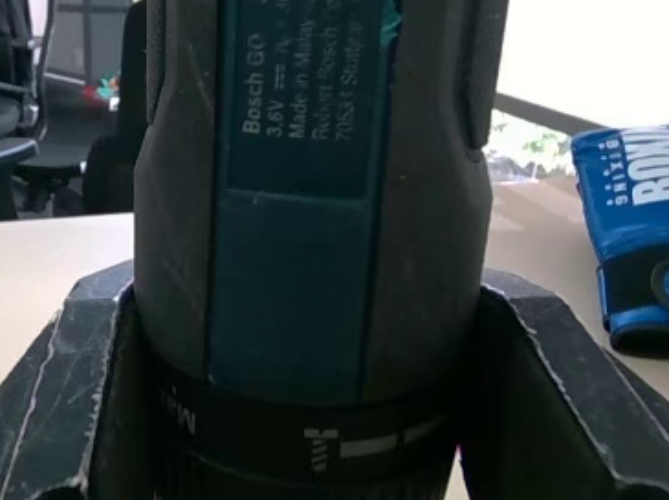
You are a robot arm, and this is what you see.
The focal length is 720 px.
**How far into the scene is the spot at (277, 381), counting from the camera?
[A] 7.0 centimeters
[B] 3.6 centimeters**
A

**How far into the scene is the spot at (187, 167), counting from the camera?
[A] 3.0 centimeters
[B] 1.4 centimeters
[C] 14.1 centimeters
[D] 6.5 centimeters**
D

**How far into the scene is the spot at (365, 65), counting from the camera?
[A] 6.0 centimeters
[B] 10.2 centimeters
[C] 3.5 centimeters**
A

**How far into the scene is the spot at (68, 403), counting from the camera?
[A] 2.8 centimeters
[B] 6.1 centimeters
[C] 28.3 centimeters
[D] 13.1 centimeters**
B

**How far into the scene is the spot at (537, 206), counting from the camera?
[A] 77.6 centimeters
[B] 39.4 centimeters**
A

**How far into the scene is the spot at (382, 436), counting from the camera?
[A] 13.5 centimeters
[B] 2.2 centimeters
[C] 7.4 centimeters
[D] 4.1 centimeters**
C

